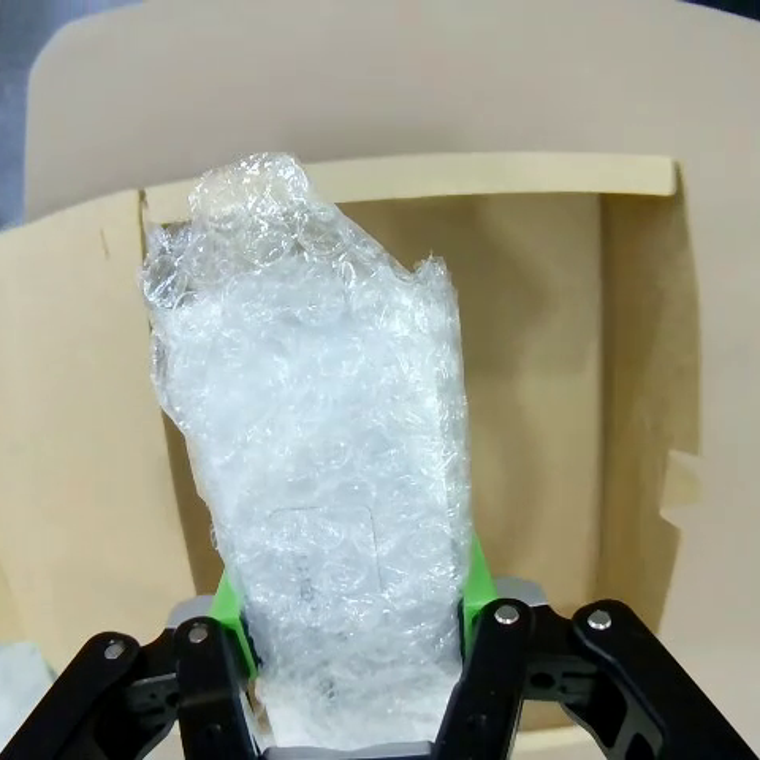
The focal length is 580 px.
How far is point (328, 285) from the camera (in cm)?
9.6
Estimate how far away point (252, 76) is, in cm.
24.6
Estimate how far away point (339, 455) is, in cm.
10.3
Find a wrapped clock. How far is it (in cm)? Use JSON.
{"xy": [315, 459], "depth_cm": 10.3}
